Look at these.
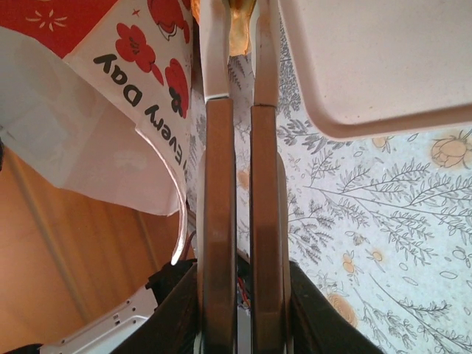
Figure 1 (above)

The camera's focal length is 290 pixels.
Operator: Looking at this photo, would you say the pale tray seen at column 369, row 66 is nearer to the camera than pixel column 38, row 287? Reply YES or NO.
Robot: YES
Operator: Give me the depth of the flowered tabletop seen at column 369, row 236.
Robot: Approx. 23.4cm
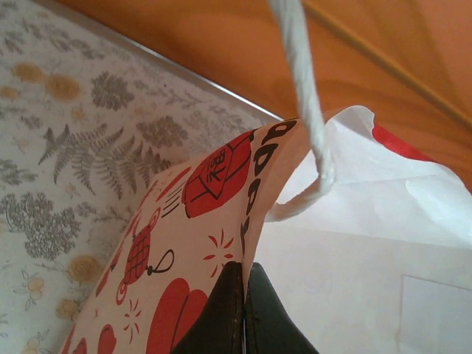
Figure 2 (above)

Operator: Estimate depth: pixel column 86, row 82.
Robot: Approx. 38.8cm
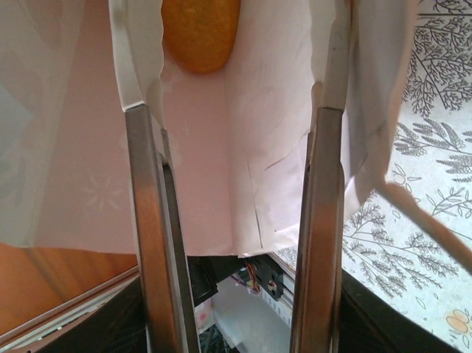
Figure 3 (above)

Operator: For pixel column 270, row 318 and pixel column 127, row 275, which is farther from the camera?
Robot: Pixel column 127, row 275
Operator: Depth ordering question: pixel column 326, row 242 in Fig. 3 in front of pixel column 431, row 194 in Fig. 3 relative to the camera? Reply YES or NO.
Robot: YES
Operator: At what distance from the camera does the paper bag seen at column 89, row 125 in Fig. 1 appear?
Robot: Approx. 29.9cm
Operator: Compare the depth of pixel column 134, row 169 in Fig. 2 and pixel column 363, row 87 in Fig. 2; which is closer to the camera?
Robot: Pixel column 134, row 169 in Fig. 2
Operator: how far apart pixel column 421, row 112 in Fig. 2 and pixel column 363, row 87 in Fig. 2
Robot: Approx. 13.0cm
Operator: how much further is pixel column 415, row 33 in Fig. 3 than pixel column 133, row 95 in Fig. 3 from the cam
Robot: Approx. 7.0cm
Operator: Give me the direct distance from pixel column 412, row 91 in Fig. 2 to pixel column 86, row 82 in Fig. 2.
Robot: Approx. 51.8cm
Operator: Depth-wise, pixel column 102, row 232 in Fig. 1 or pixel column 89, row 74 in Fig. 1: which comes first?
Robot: Pixel column 89, row 74 in Fig. 1
